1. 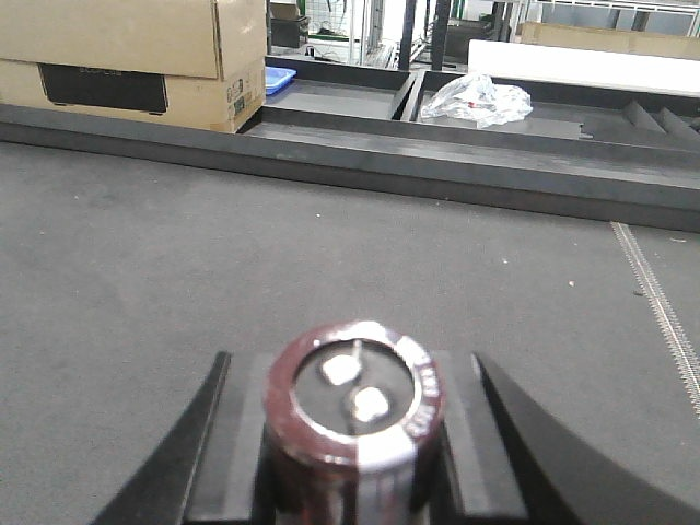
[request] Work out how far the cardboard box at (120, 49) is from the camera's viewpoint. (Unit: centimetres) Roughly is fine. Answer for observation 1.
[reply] around 95 cm
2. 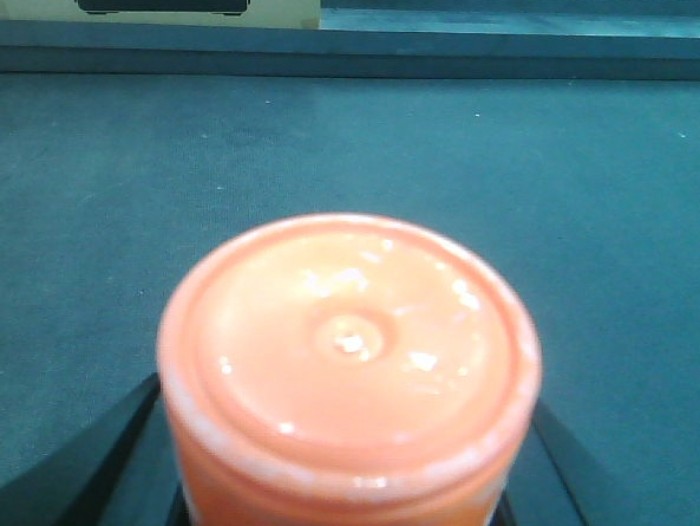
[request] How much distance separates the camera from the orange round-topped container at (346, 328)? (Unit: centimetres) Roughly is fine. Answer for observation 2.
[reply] around 9 cm
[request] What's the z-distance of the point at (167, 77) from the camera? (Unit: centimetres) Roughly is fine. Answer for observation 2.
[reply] around 86 cm
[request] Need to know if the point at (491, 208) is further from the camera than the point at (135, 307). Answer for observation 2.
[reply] yep
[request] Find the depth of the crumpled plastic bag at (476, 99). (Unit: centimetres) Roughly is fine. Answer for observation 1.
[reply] around 152 cm
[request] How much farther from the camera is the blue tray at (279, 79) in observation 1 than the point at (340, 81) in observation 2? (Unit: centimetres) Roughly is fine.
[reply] 92 cm
